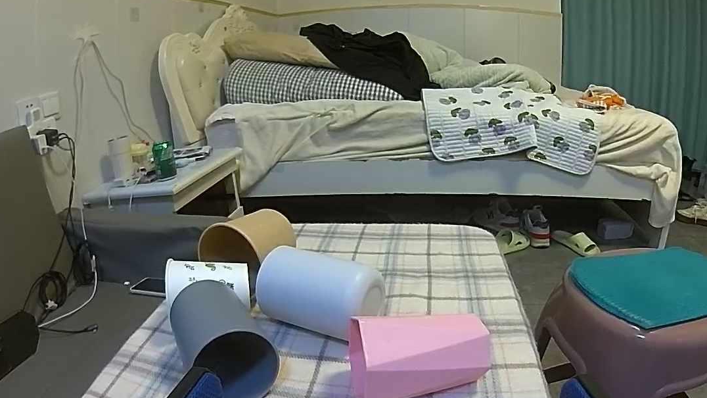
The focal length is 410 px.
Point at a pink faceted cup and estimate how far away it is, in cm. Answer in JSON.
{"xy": [420, 357], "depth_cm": 26.5}
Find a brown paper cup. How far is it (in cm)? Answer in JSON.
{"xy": [246, 235], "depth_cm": 38.8}
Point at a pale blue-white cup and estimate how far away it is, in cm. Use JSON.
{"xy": [321, 291], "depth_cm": 33.3}
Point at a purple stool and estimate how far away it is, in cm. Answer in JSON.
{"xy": [650, 334], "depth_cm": 41.4}
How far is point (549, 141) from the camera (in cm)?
137.9
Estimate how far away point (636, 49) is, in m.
2.464
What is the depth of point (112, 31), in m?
1.008
